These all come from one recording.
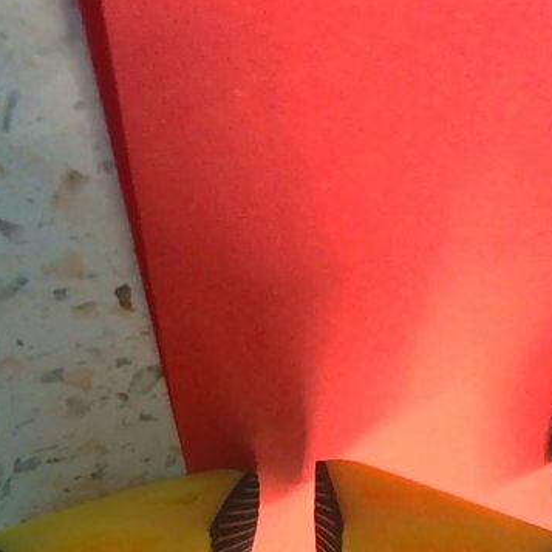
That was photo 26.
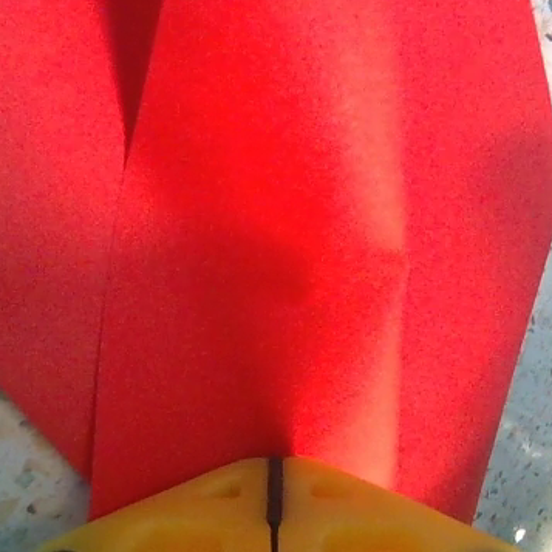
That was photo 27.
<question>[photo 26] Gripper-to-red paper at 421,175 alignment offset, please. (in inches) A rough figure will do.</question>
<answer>Right: 1 inch / up: 2 inches.</answer>
